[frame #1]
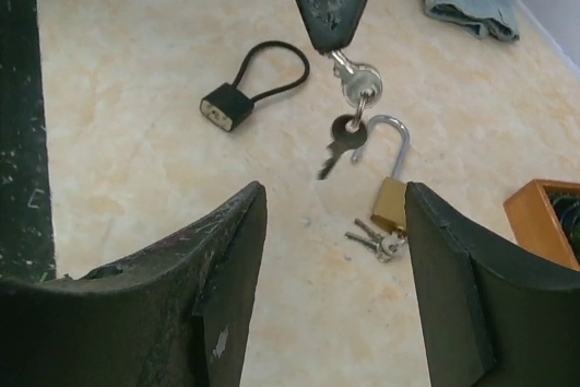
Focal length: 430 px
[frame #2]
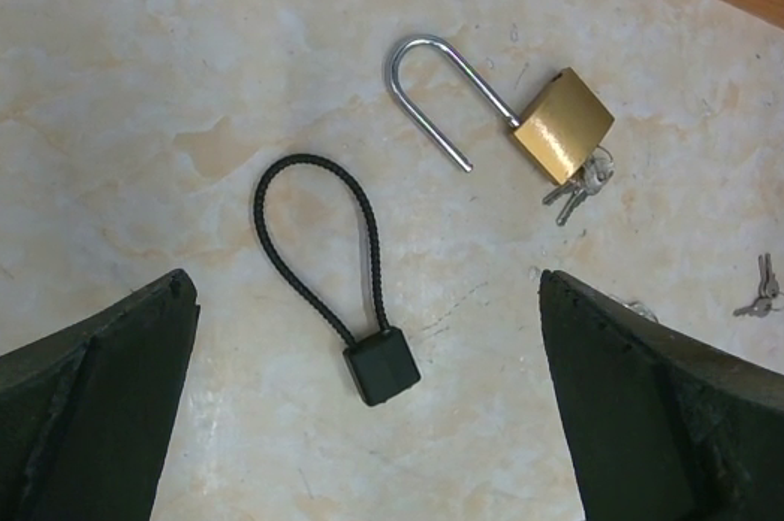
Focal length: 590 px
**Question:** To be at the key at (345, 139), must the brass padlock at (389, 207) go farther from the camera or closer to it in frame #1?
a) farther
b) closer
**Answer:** b

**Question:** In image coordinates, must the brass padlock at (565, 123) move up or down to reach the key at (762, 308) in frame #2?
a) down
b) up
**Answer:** a

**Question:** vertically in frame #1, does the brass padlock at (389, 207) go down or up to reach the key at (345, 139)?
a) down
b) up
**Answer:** b

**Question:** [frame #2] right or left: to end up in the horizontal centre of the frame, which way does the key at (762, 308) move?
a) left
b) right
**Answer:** a

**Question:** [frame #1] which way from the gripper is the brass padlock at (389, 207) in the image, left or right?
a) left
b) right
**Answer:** b

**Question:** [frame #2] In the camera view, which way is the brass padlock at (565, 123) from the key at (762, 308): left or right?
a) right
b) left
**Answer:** b

